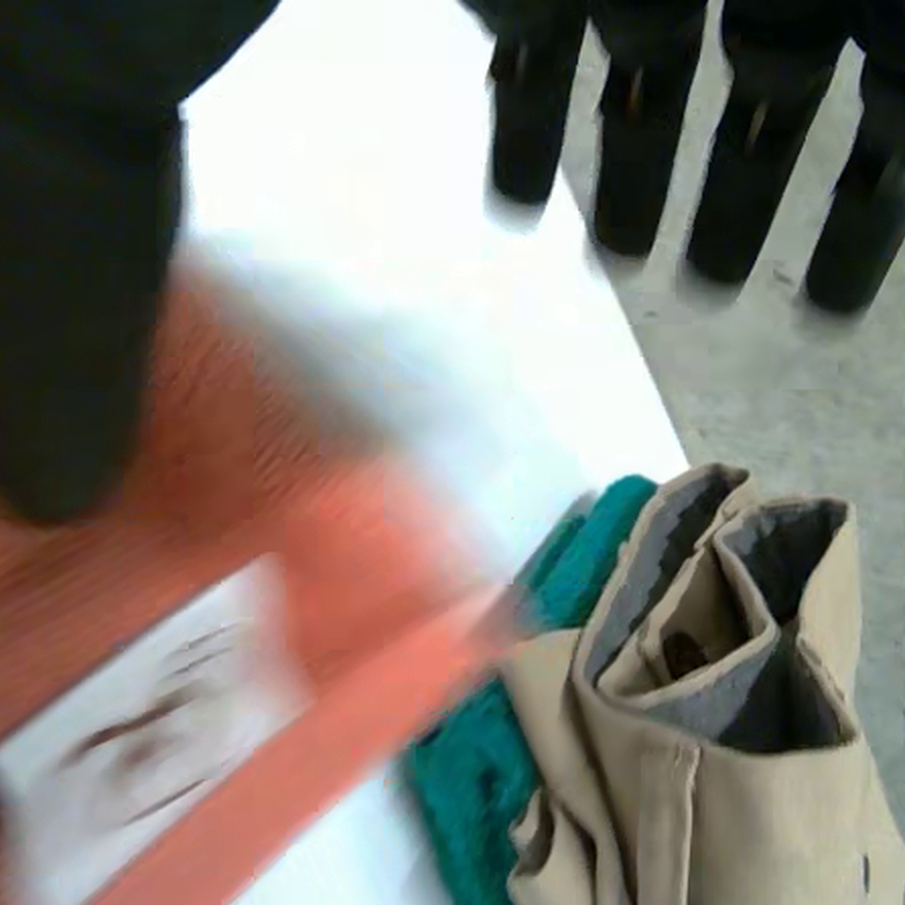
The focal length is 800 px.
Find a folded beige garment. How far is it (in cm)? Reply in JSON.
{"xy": [717, 770], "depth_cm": 14.9}
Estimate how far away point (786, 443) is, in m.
0.574
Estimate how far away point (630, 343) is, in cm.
56.9
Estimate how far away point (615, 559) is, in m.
0.265
